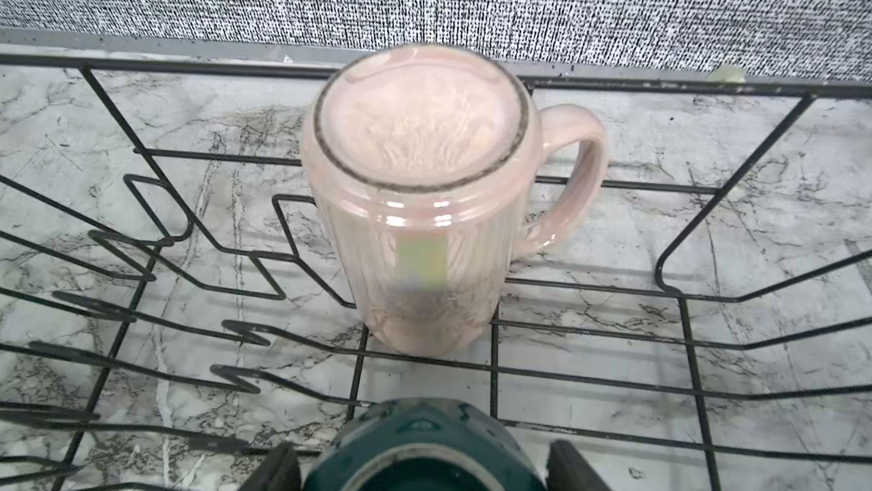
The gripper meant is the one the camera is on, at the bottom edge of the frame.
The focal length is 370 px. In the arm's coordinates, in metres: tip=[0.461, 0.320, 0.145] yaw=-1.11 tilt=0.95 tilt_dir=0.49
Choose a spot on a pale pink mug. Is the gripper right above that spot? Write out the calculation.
Pale pink mug: at (431, 140)
Where the gripper would land: (425, 469)
Gap right in the picture ≈ 0.002 m
Gap up in the picture ≈ 0.088 m
Picture right, in the arm's axes = (cos(yaw), sin(yaw)) = (cos(-1.11), sin(-1.11)) = (0.445, -0.896)
Picture up, in the arm's axes = (-sin(yaw), cos(yaw)) = (0.896, 0.445)
Move = gap right · picture right + gap up · picture up = 0.002 · (0.445, -0.896) + 0.088 · (0.896, 0.445) = (0.080, 0.037) m
New position = tip + move = (0.461, 0.320) + (0.080, 0.037) = (0.541, 0.357) m
Distance to move = √(0.080² + 0.037²) = 0.088 m
Lined up (within 0.02 m)? 0.088 ≥ 0.02, so no
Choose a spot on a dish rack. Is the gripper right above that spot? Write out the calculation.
Dish rack: at (29, 414)
Where the gripper would land: (425, 469)
Gap right in the picture ≈ -0.242 m
Gap up in the picture ≈ 0.024 m
Picture right, in the arm's axes = (cos(yaw), sin(yaw)) = (cos(-1.11), sin(-1.11)) = (0.445, -0.896)
Picture up, in the arm's axes = (-sin(yaw), cos(yaw)) = (0.896, 0.445)
Move = gap right · picture right + gap up · picture up = -0.242 · (0.445, -0.896) + 0.024 · (0.896, 0.445) = (-0.086, 0.228) m
New position = tip + move = (0.461, 0.320) + (-0.086, 0.228) = (0.375, 0.548) m
Distance to move = √((-0.086)² + 0.228²) = 0.244 m
Lined up (within 0.02 m)? 0.244 ≥ 0.02, so no
